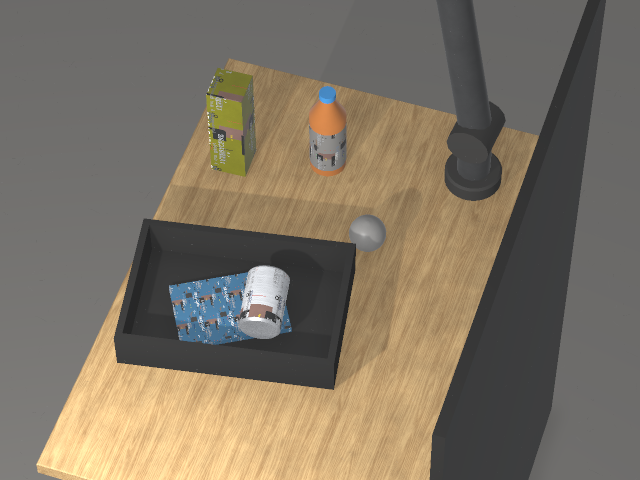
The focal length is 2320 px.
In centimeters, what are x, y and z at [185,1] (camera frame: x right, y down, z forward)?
(-33.4, -59.2, 576.1)

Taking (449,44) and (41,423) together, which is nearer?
(449,44)

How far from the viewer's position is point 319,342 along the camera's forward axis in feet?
13.245

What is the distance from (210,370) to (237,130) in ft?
1.489

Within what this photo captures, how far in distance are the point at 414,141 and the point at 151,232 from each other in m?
0.538

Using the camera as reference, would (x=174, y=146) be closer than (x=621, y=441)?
No

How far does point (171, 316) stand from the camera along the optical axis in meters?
4.072

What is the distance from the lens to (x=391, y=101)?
14.327ft

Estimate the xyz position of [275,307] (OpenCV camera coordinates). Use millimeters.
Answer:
(-77, 116, 3993)

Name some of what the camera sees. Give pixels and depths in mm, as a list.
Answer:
- can (264, 302): 3988 mm
- ball (367, 233): 4107 mm

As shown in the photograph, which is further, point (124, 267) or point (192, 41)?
point (192, 41)

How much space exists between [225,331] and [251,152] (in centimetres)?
39.2

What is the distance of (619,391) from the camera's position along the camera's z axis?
5063mm

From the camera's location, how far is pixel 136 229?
5.338 meters

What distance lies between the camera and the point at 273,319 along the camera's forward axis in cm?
398.2

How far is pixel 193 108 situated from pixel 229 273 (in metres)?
1.482

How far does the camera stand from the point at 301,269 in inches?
162.64

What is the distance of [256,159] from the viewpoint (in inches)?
168.73
